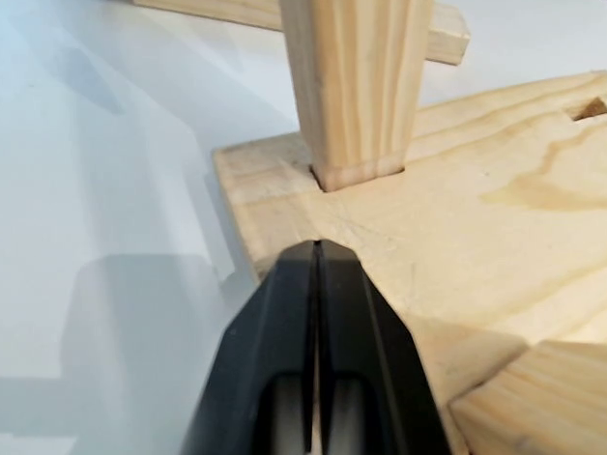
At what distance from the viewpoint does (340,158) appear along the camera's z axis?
10.7cm

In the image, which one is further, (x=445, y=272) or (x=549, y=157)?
(x=549, y=157)

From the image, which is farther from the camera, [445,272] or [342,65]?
[445,272]

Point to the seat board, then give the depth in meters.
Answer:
(478,208), 0.117 meters

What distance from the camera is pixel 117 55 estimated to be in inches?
7.05

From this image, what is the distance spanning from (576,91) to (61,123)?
0.270 metres

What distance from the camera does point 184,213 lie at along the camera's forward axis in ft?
0.423

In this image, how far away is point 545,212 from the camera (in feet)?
0.385

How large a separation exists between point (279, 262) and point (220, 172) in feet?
0.190

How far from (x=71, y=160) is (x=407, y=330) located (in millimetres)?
160

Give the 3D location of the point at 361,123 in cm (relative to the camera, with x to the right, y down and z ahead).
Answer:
(1.9, -3.4, 9.8)

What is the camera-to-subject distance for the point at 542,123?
0.143 meters

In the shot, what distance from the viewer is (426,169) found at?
125mm

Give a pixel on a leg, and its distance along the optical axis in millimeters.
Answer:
[352, 81], 85 millimeters

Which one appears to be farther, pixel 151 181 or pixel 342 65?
pixel 151 181

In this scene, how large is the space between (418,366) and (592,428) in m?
0.043

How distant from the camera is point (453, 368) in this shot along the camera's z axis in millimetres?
86

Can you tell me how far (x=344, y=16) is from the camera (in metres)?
0.072

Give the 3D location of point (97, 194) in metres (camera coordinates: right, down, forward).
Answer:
(-0.091, -0.014, 0.131)
